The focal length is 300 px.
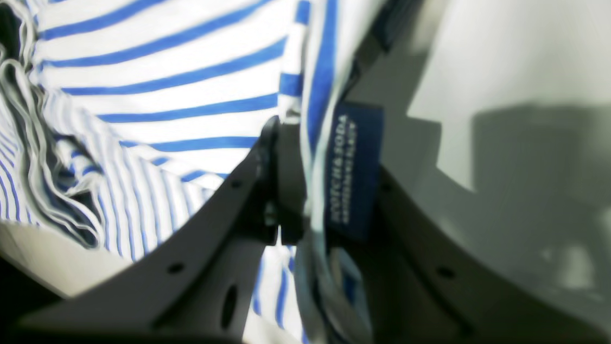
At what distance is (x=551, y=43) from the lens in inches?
3.92

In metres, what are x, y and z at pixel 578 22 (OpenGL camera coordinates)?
(0.091, 0.050, -0.095)

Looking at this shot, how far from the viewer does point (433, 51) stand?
116 mm

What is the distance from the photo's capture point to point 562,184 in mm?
110

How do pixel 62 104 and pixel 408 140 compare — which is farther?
pixel 62 104

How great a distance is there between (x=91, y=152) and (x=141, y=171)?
0.216ft

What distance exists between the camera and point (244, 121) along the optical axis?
15.9 centimetres

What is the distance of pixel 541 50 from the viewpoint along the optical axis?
0.101 meters

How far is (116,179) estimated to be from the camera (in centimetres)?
24.6

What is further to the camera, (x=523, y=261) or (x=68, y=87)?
(x=68, y=87)

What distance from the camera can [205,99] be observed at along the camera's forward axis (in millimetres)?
169

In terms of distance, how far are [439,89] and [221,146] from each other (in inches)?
4.50

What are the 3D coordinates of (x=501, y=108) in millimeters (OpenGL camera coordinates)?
(75, 24, -112)

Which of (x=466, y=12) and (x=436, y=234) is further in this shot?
(x=466, y=12)

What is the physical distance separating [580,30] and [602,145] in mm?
40

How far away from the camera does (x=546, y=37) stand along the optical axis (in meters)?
0.100

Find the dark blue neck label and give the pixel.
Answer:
(354,170)

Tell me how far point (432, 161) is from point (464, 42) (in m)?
0.049
